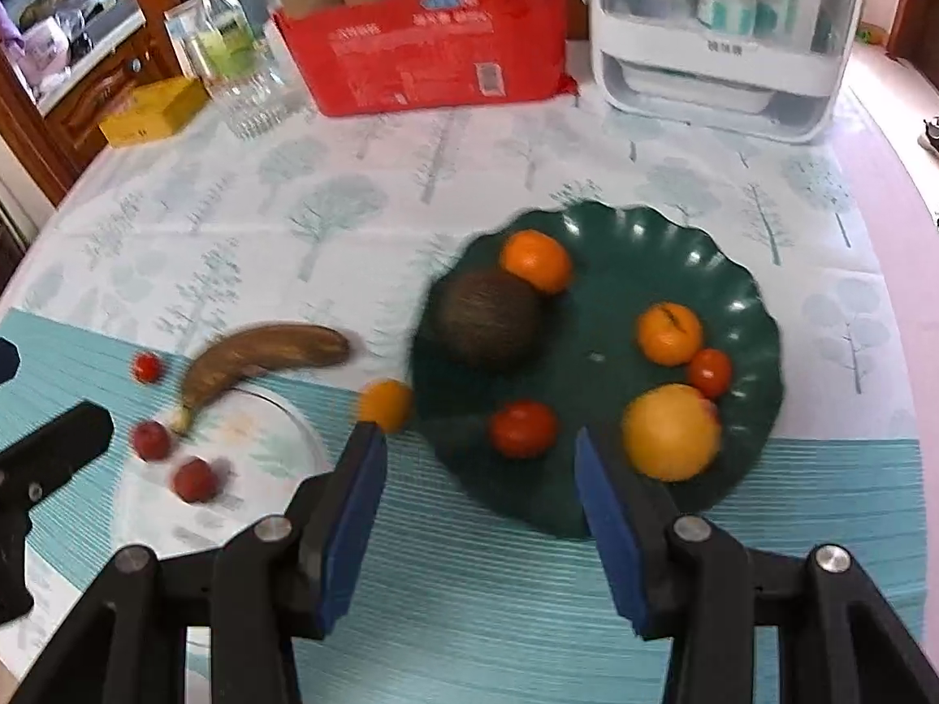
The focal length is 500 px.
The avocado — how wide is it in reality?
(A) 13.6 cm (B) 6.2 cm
B
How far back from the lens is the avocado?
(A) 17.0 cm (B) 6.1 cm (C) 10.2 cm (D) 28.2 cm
D
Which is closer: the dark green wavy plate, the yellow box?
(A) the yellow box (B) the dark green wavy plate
B
